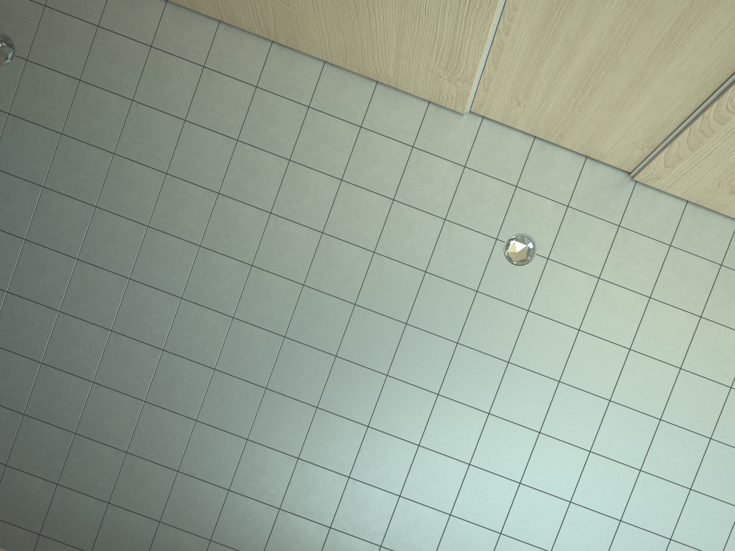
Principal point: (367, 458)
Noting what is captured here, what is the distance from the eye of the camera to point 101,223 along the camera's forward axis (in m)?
3.56

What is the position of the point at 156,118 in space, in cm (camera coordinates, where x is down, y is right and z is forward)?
(-197, -123, 354)

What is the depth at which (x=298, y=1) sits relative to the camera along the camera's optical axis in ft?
10.1

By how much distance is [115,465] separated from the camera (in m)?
3.63

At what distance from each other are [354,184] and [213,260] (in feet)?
3.06

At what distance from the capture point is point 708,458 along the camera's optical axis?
364cm

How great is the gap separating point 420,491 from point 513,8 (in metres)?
2.39

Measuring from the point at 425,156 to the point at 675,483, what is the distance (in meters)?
2.43

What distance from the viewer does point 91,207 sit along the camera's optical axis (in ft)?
11.7

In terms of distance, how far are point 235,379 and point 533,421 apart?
179cm

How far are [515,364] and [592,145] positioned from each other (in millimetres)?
1272

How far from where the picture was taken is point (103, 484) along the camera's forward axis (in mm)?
3633

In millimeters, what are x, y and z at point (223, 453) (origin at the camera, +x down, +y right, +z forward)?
(-25, -856, 3627)

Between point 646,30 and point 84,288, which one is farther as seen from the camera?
point 84,288

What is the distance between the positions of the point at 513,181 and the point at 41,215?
276cm

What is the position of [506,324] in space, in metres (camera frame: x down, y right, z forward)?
(-0.79, 0.82, 3.60)

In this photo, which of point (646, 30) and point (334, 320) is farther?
point (334, 320)

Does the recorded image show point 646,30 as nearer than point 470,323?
Yes

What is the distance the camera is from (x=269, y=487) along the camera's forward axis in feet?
11.9

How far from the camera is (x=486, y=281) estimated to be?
359 cm

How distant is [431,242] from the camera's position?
3573mm
